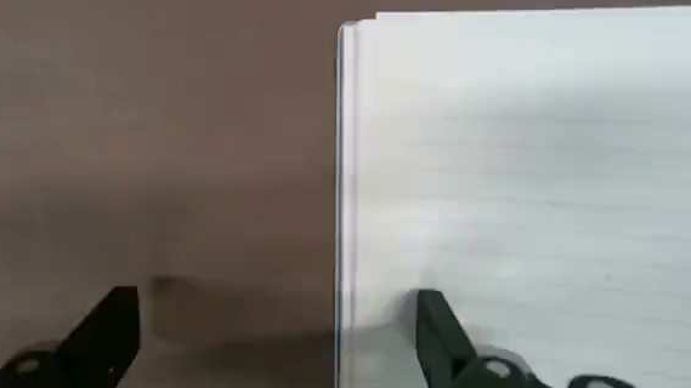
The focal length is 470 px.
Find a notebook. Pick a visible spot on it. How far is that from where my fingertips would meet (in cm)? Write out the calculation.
Where the fingertips would meet: at (279, 295), depth ≈ 15.6 cm
Notebook: at (514, 144), depth ≈ 13.9 cm
Forward = object depth - fingertip depth = 13.9 - 15.6 = -1.7 cm
Right of the fingertips ≈ 7.0 cm
Down from the fingertips ≈ -5.0 cm
Straight-line distance = sqrt(forward^2 + right^2 + down^2) = sqrt((-1.7)^2 + 7.0^2 + (-5.0)^2) = 8.8 cm
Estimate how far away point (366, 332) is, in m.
0.147
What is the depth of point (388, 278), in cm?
14.5
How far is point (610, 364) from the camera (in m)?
0.138
